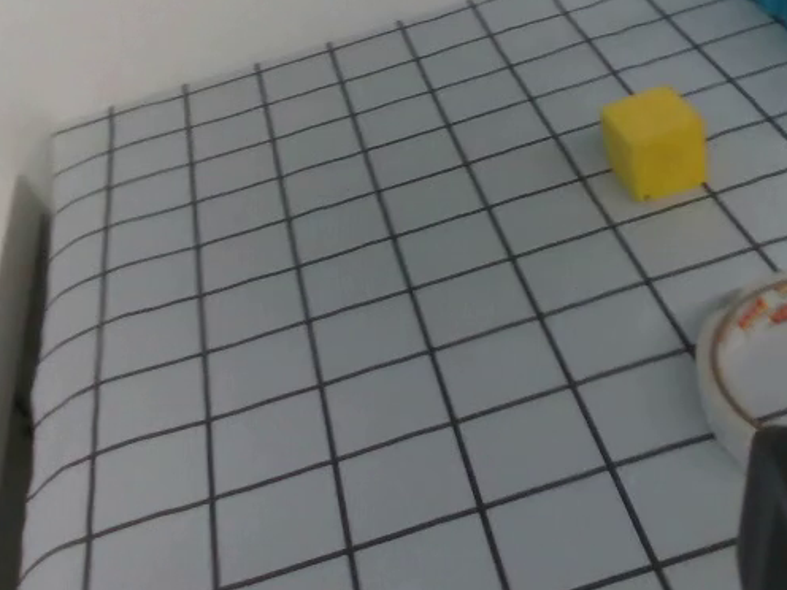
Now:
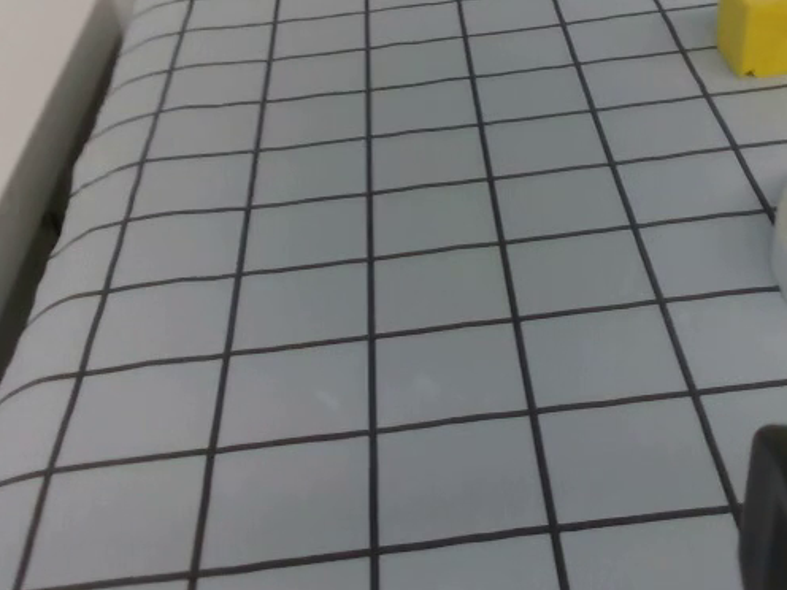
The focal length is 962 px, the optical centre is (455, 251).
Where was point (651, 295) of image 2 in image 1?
[600, 461]
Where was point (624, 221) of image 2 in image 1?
[562, 380]
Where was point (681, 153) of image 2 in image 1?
[600, 294]
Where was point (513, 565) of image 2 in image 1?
out of view
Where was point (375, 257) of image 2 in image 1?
[339, 461]
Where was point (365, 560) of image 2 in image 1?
out of view
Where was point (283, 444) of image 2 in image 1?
out of view
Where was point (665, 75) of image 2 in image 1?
[571, 207]
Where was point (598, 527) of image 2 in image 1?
out of view
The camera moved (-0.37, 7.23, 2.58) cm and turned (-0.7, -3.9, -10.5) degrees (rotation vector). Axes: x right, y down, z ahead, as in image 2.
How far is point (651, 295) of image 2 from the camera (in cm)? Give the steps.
Match in image 1: (600, 461)
Lens distortion: small
With the camera's turn undone = (600, 461) rotated by (0.7, 3.9, 10.5) degrees = (627, 480)
Disparity in y = 480 - 295 = 185 px
Pixels from centre = 480 - 251 = 229 px
Depth = (focal length * move down - pixels from centre * move ahead) / disparity = (962 * 7.23 - 229 * 2.58) / 185 = (6955.26 - 590.82) / 185 = 6364.44 / 185 = 34.4 cm
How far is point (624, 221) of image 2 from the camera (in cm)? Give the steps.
Match in image 1: (562, 380)
Lens distortion: small
With the camera's turn undone = (562, 380) rotated by (0.7, 3.9, 10.5) degrees = (604, 393)
Disparity in y = 393 - 221 = 172 px
Pixels from centre = 393 - 251 = 142 px
Depth = (focal length * move down - pixels from centre * move ahead) / disparity = (962 * 7.23 - 142 * 2.58) / 172 = (6955.26 - 366.36) / 172 = 6588.9 / 172 = 38.3 cm
